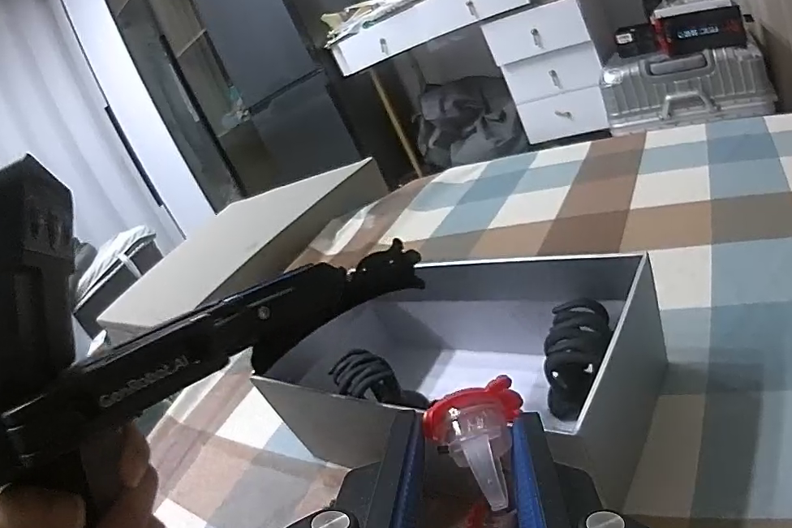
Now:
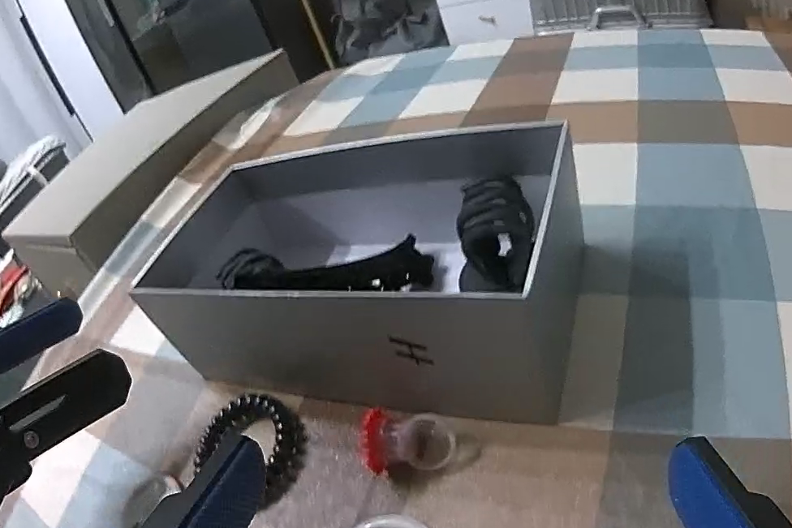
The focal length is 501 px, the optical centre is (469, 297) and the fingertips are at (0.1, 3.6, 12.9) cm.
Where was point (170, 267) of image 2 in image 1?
[285, 363]
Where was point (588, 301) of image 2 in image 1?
[667, 401]
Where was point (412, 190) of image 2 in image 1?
[507, 303]
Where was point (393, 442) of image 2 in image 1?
out of view
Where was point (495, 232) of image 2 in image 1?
[580, 361]
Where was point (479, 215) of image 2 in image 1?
[567, 339]
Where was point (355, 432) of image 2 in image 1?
[458, 524]
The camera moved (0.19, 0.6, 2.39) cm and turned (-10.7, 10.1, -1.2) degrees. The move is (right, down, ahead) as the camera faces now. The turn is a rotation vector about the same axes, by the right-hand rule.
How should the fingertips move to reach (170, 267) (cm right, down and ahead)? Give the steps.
Same point in image 1: (285, 363)
Lens distortion: too large to triangulate
Depth ~ 21.2 cm
Right of the camera ~ -14.6 cm
Down from the camera ~ -1.5 cm
Offset = (right, down, depth) - fingertips = (-14.6, -1.5, 21.2) - (0.1, 3.6, 12.9) = (-14.7, -5.1, 8.3) cm
Would closing now pinch that exact spot? no
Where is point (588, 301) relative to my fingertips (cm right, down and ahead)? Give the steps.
Same point in image 1: (667, 401)
Lens distortion: too large to triangulate
Depth ~ 20.6 cm
Right of the camera = (x - centre x) * depth / focal length = (588 - 469) * 20.6 / 501 = 4.9 cm
Down from the camera = (y - centre y) * depth / focal length = (301 - 297) * 20.6 / 501 = 0.2 cm
Offset = (right, down, depth) - fingertips = (4.9, 0.2, 20.6) - (0.1, 3.6, 12.9) = (4.8, -3.4, 7.7) cm
Would closing now pinch that exact spot? no
